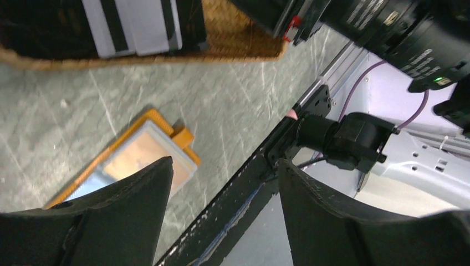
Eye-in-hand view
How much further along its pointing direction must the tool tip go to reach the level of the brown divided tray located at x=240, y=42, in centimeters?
Roughly 17.6 centimeters

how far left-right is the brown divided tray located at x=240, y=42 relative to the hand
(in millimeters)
Right: 12 millimeters

